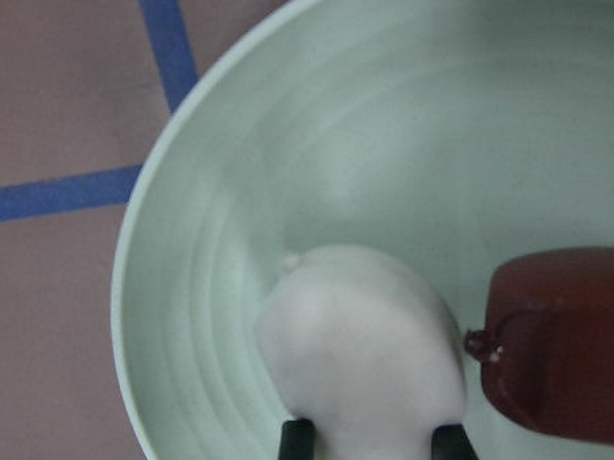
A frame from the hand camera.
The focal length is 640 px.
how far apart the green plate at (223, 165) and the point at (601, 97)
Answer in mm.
93mm
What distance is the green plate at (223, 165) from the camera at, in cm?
16.2cm
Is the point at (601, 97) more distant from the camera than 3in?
Yep
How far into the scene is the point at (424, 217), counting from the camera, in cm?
16.9cm
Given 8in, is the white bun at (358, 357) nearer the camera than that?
Yep
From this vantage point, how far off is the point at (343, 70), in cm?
15.1cm
